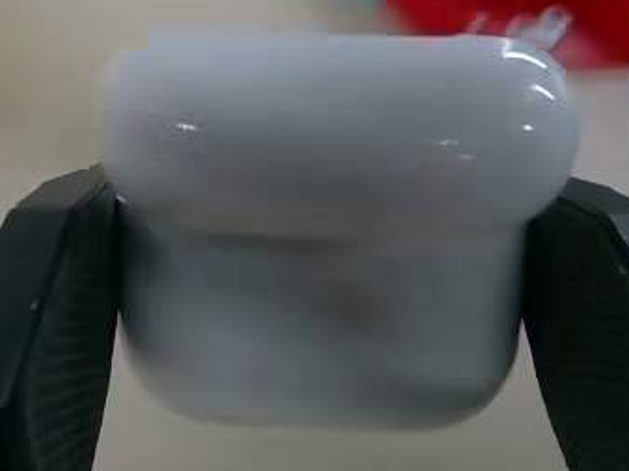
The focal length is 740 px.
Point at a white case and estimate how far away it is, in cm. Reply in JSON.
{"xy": [334, 224], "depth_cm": 7.8}
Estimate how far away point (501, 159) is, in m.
0.075
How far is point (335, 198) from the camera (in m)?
0.076
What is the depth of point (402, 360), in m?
0.084
